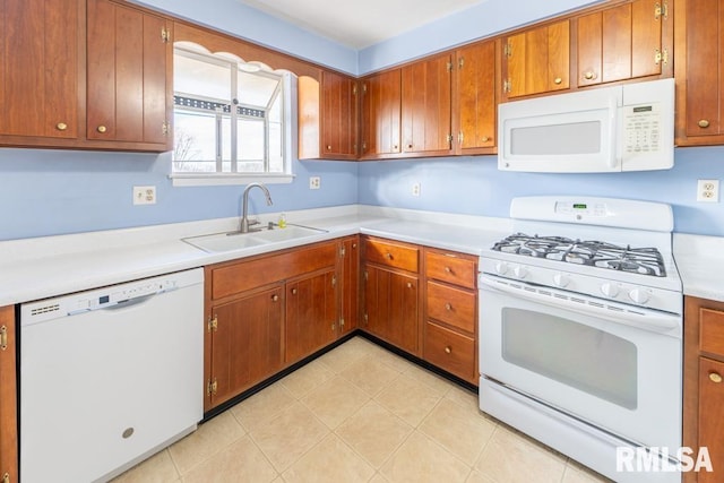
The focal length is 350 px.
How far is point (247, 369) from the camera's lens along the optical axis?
2.01m

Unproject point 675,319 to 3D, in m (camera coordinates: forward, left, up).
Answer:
(1.32, -1.19, -0.30)

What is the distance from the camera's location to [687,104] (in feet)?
5.13

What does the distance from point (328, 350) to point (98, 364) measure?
1516 mm

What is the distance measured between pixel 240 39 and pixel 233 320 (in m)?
1.77

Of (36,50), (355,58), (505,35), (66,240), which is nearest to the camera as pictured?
(36,50)

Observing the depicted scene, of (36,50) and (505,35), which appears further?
(505,35)

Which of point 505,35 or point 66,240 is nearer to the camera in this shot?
point 66,240

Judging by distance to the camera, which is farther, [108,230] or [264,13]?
[264,13]

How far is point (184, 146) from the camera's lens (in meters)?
2.36

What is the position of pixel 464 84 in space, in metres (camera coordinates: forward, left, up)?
(2.32, -0.68, 1.05)

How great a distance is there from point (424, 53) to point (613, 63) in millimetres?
1236

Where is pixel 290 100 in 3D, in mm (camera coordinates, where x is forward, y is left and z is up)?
(2840, 587, 1156)

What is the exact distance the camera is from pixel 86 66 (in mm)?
1576

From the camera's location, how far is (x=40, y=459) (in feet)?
4.23

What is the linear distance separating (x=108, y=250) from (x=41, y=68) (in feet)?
2.88

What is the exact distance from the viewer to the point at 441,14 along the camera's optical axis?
7.90 feet

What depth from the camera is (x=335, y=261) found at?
2.52 meters

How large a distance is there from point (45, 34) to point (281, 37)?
137 cm

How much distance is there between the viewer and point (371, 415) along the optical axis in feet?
6.41

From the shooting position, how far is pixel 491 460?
1641 mm

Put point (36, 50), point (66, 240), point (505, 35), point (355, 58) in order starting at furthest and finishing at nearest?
point (355, 58)
point (505, 35)
point (66, 240)
point (36, 50)

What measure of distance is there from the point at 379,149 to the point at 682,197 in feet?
6.44
